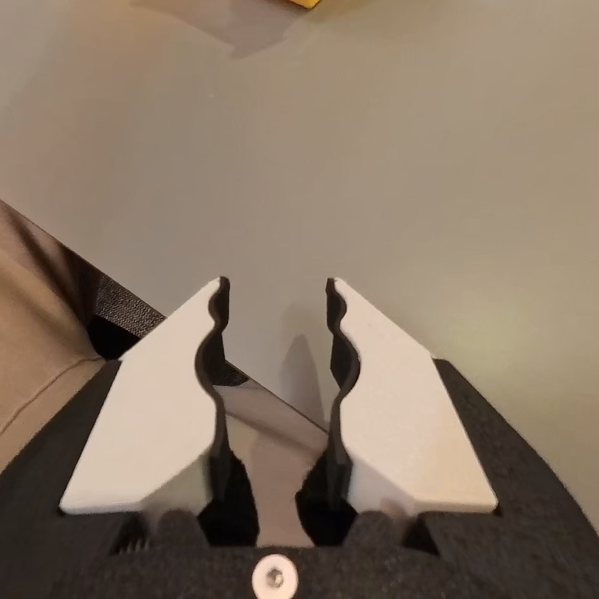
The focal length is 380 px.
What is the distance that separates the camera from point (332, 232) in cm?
21.1

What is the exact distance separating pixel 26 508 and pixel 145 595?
0.028 metres

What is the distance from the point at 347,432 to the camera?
0.074 metres

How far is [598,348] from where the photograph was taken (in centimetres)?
17.7

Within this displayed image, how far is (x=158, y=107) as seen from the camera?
257mm

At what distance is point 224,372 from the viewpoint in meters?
0.197

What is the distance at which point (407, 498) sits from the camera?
62mm

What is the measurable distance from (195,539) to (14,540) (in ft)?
0.090

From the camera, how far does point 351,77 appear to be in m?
0.251

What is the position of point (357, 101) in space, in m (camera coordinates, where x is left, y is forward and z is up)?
(-0.035, 0.243, 0.121)

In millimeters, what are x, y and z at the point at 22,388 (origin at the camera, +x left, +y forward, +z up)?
(198, 255, -64)

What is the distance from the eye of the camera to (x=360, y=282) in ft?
0.654

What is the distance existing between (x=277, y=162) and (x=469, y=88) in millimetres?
123

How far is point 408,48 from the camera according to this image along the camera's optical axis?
25.6cm

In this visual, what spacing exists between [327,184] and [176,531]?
19.9 centimetres

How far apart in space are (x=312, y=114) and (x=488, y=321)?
6.34 inches

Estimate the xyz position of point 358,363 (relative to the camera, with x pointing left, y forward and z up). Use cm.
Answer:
(-1.4, 9.2, -1.6)
